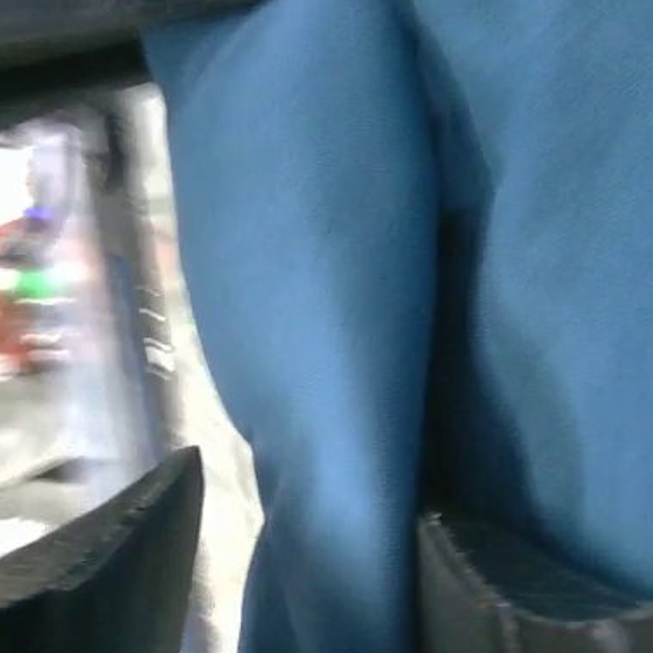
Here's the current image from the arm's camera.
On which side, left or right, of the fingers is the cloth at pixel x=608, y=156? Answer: Right.
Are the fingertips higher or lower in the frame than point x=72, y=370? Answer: Lower.
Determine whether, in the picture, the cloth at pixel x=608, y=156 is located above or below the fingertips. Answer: Above.
